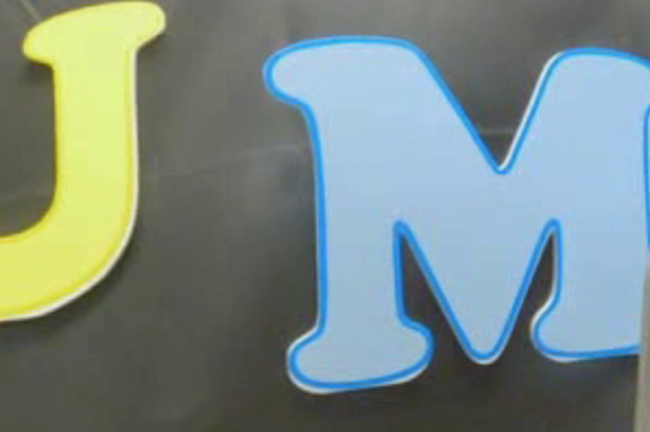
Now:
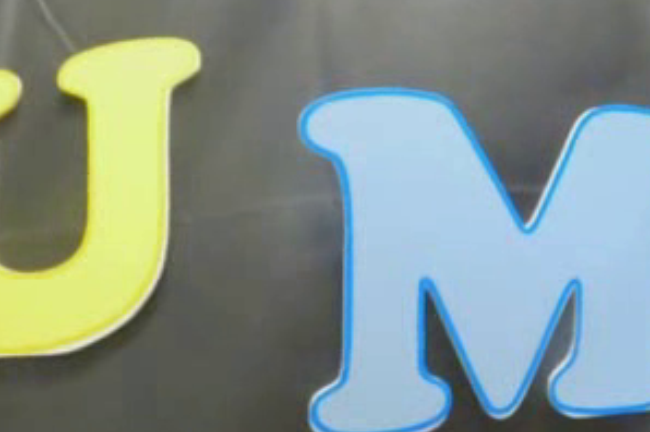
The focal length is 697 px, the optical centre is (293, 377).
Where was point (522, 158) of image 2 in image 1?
[492, 101]
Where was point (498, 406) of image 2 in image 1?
[481, 351]
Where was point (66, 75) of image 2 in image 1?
[32, 42]
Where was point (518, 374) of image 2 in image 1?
[499, 316]
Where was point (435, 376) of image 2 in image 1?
[414, 321]
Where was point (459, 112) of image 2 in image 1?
[426, 58]
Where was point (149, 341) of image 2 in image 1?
[122, 300]
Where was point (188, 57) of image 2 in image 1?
[153, 19]
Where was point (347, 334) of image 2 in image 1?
[323, 282]
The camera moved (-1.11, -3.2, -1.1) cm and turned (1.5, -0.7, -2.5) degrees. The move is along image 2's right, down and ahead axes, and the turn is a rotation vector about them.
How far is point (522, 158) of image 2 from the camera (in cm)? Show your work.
Same point in image 1: (492, 101)
Lens distortion: too large to triangulate
Depth ≈ 60.6 cm
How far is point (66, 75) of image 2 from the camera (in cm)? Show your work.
Same point in image 1: (32, 42)
Lens distortion: too large to triangulate
Depth ≈ 61.5 cm
